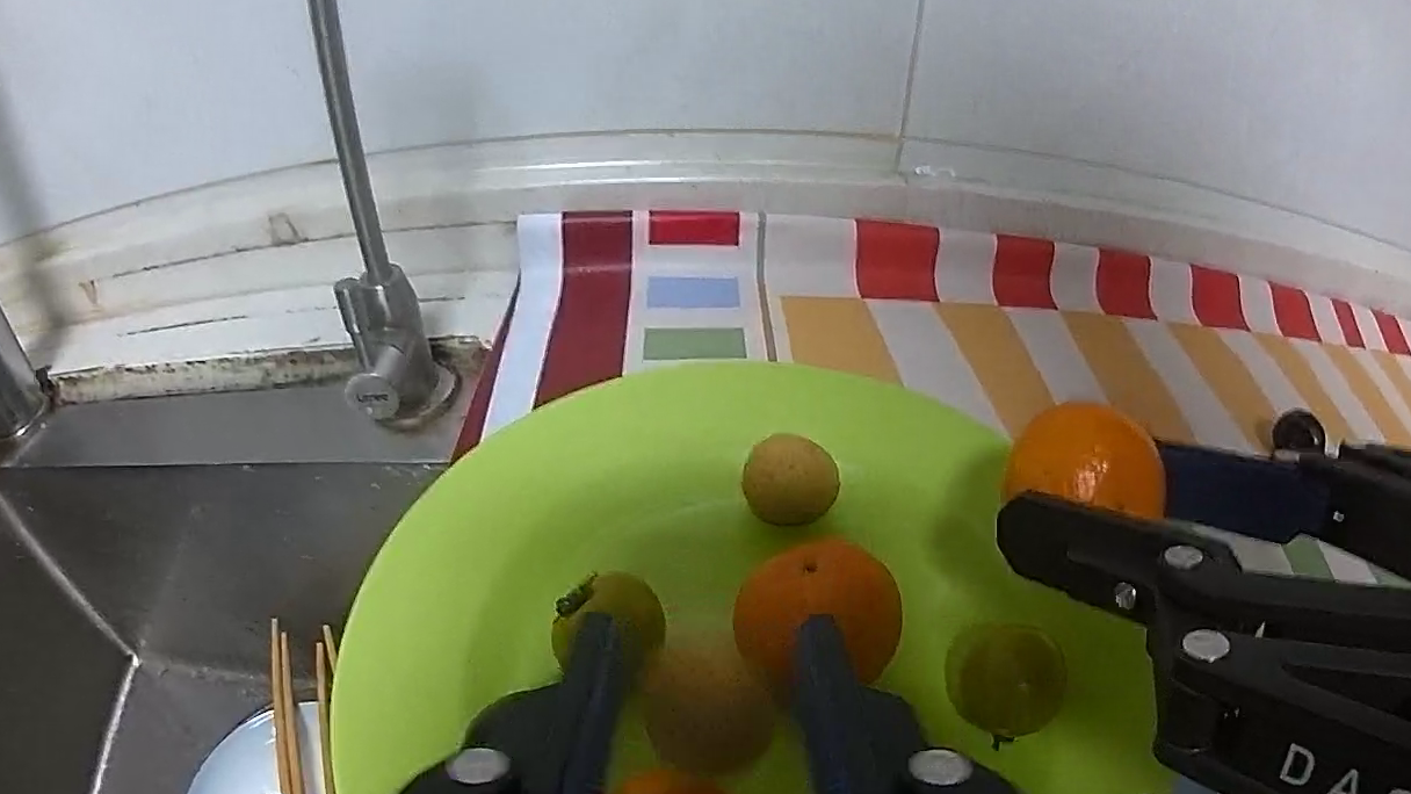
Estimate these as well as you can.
The depth of the green plate is 7 in.
In camera coordinates, the brownish round fruit has a depth of 6 in.
